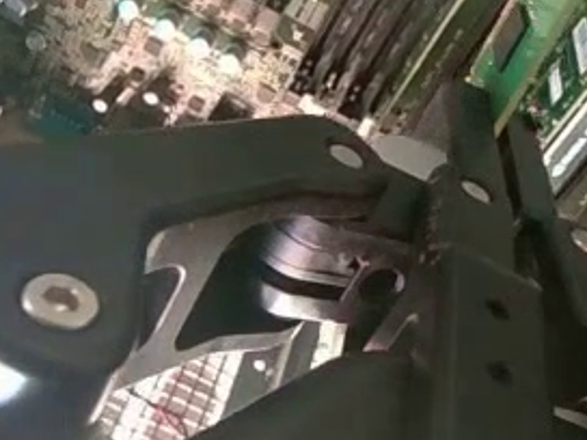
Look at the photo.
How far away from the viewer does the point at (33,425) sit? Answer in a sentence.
It's 76 mm away.

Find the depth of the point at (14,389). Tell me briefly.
73 mm.

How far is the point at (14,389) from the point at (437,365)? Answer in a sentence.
I'd say 38 mm.

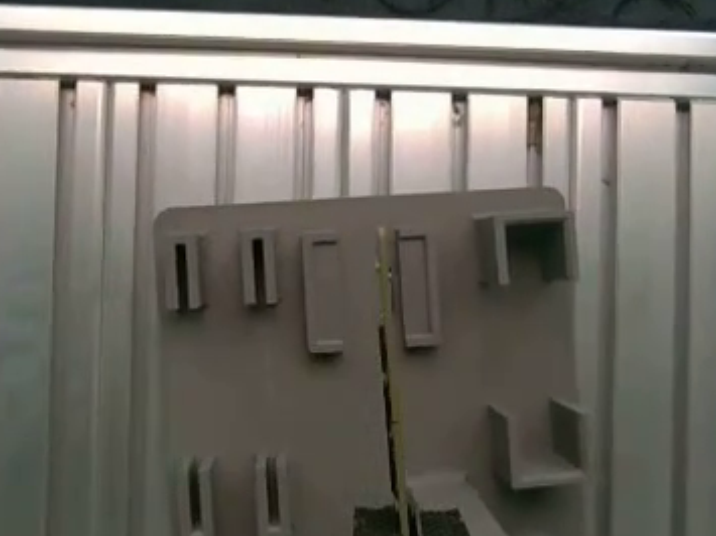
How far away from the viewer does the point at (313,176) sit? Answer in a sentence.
It's 407 mm away.

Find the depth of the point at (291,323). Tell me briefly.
398 mm.

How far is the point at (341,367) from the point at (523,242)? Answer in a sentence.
I'd say 110 mm.

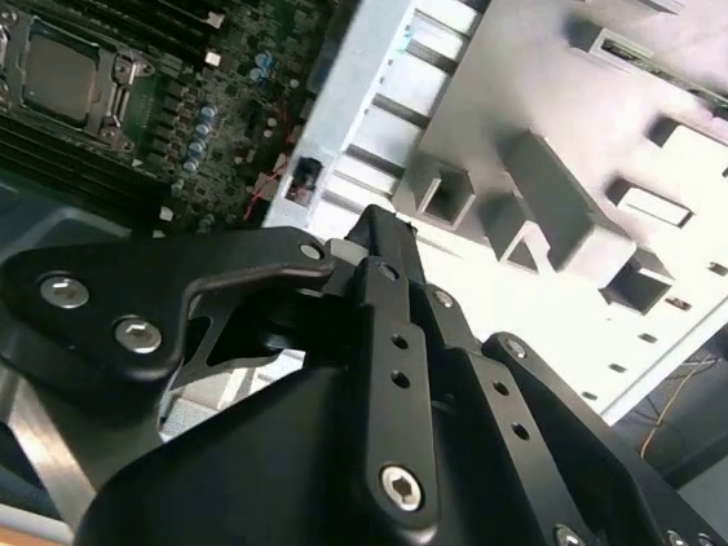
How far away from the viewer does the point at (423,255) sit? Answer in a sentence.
It's 409 mm away.

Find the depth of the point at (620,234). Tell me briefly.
237 mm.

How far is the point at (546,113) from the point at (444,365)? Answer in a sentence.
I'd say 282 mm.

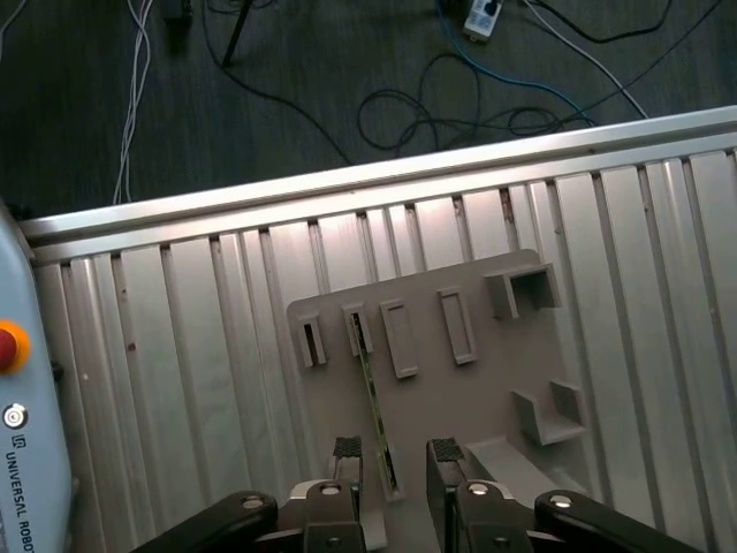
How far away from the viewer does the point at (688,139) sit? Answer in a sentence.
It's 382 mm away.

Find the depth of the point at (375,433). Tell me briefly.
356 mm.

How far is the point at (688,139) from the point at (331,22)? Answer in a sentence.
I'd say 1091 mm.

